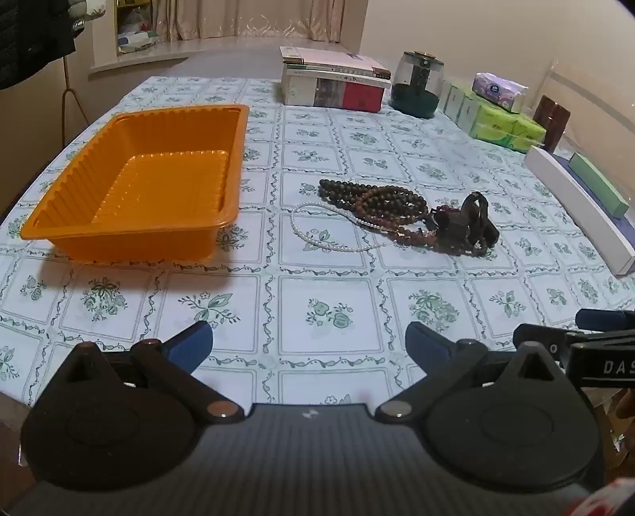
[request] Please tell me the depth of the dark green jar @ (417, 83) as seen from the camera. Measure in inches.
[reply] Roughly 22.6 in from the viewpoint.
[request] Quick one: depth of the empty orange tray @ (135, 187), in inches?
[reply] 12.2 in from the camera.
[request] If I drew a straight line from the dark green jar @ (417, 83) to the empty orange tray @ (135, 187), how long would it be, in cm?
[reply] Looks like 61.5 cm.
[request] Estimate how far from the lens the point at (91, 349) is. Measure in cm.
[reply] Estimated at 7.4 cm.
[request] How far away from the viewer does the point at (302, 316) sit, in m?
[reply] About 0.226 m.
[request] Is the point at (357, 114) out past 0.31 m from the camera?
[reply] yes
